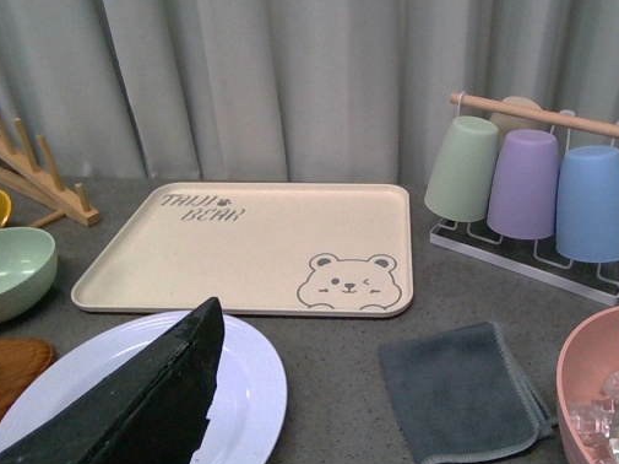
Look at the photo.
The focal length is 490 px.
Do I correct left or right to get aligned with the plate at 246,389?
left

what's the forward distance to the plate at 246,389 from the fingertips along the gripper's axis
202 mm

